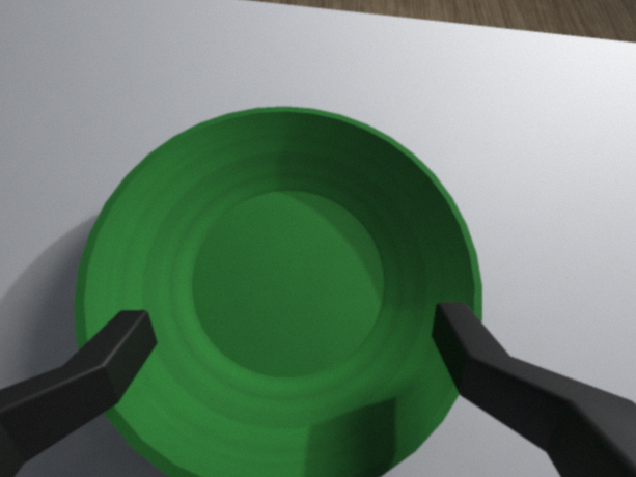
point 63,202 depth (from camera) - 13.9 centimeters
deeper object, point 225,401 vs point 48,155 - Point 48,155
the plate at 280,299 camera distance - 12.8 centimeters
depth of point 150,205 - 12.4 centimeters
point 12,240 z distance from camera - 13.2 centimeters
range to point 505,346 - 13.3 centimeters
